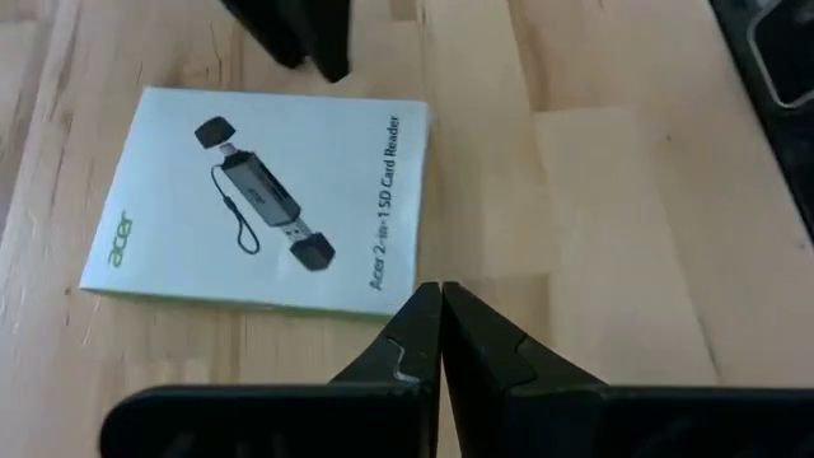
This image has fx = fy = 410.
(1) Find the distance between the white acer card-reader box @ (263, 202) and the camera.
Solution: 0.15 m
